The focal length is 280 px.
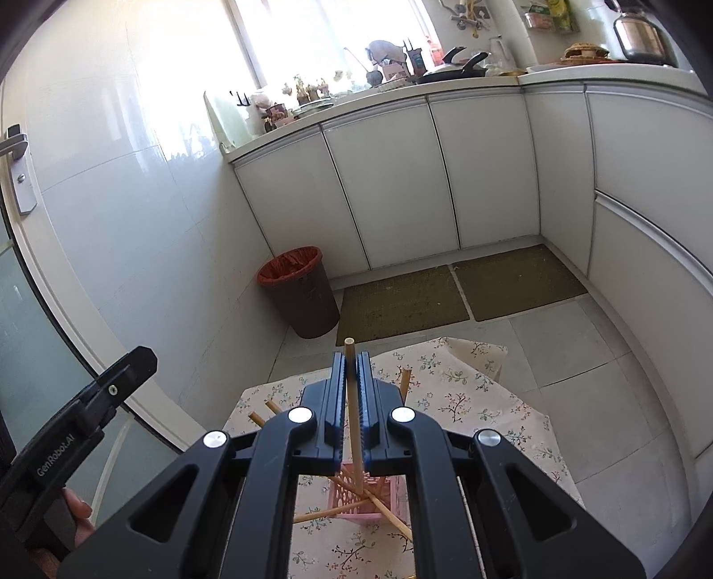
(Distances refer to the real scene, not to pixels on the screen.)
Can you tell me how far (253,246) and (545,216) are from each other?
122.3 cm

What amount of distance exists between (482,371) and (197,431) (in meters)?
0.610

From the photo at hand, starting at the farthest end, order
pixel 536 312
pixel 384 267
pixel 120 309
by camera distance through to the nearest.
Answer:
pixel 384 267 → pixel 536 312 → pixel 120 309

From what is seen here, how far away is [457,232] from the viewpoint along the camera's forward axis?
105.8 centimetres

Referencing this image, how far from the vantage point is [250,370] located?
34.38 inches

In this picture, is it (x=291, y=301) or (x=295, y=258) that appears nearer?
(x=291, y=301)

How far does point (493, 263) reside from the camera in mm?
1081

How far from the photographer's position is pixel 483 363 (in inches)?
20.04

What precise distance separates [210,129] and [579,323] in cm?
150.6

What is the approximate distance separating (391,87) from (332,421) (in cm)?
149.8

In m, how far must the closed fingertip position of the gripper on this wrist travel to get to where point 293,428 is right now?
0.059

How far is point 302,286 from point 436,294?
1.689 feet

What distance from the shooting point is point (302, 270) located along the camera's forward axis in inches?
35.62

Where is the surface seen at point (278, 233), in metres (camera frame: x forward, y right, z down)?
(1.127, -0.316, -0.263)

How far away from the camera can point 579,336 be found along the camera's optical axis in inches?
24.94

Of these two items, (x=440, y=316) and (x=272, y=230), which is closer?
(x=440, y=316)

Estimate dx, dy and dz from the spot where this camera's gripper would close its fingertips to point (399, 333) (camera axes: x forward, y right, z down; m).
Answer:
(0.820, 0.166, 0.099)

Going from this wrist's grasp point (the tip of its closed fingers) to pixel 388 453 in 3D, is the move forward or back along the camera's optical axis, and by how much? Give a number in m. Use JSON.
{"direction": "back", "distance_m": 0.061}

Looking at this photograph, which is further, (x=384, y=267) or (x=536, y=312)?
(x=384, y=267)

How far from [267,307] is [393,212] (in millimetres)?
627

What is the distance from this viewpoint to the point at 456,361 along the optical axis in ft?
1.478

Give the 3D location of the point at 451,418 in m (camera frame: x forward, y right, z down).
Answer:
(0.381, 0.156, 0.195)

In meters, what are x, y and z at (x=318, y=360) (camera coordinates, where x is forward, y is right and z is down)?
(0.966, -0.120, 0.239)

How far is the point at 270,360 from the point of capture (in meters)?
1.006

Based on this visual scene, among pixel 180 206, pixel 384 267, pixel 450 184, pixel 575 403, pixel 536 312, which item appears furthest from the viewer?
pixel 384 267

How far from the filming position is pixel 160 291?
57.8cm

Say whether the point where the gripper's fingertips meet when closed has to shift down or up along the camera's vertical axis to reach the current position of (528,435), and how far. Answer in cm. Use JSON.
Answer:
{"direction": "down", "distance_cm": 17.0}
